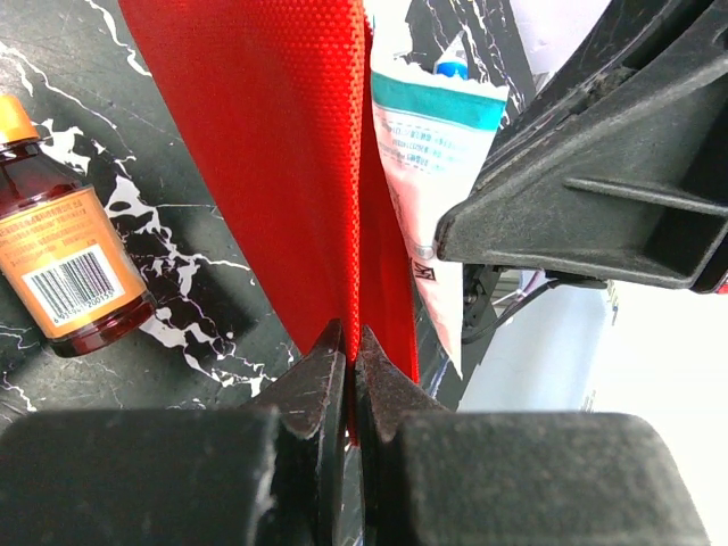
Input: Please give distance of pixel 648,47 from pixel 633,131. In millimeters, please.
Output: 28 mm
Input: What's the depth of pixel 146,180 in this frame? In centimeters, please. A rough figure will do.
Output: 23 cm
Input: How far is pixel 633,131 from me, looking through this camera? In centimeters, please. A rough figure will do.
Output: 11 cm
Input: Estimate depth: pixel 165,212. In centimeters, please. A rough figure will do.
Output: 24 cm
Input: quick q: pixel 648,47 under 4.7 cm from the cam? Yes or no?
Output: no
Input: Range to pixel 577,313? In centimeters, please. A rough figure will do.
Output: 75 cm
